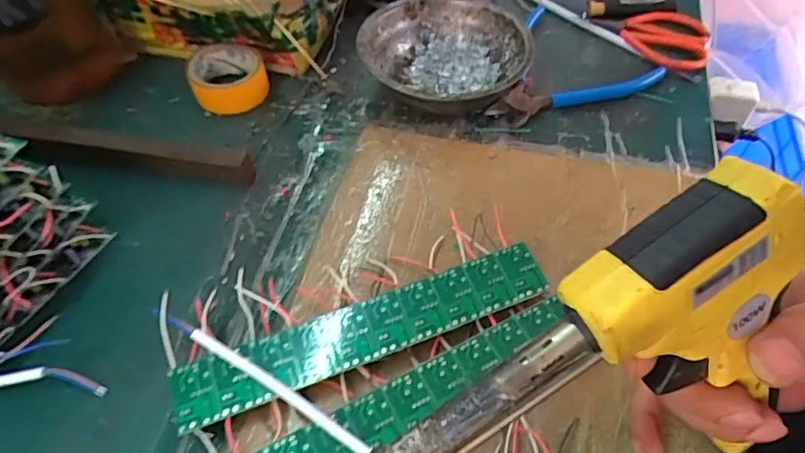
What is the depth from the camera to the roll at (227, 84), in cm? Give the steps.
Opposite edges: (187, 80), (269, 80)
Real span parallel to the image plane ≈ 6.2 cm
Span in the image = 269 - 187 = 82 px
Focal length ≈ 550 px
Distance = focal length × real span / span in the image = 550 × 6.2 / 82 = 41.6 cm
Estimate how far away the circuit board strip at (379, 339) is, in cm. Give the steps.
Opposite edges: (172, 404), (540, 267)
Real span parallel to the image plane ≈ 21.5 cm
Span in the image = √((540 - 172)² + (404 - 267)²) = 393 px
Distance = focal length × real span / span in the image = 550 × 21.5 / 393 = 30.1 cm
